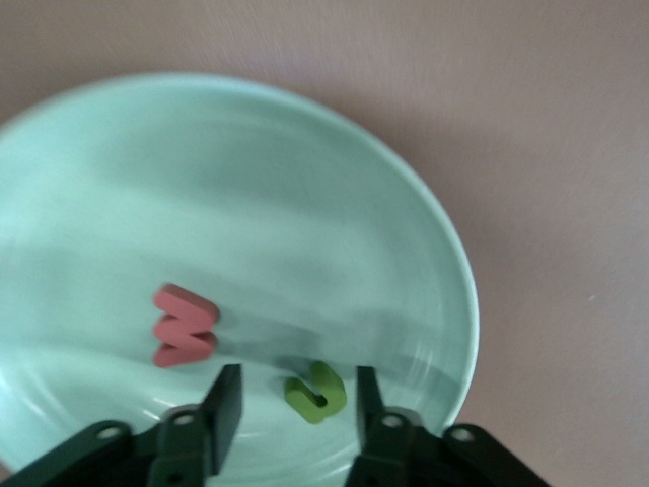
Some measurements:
What's the z-distance of the green plate seen at (254, 183) from the camera? Answer: roughly 14.5 centimeters
What's the z-distance of the spot at (579, 129) from the camera? Answer: roughly 14.8 centimeters
What's the z-distance of the spot at (7, 343) from the camera? Answer: roughly 15.3 centimeters
What's the z-distance of the spot at (110, 115) from the camera? Answer: roughly 11.9 centimeters
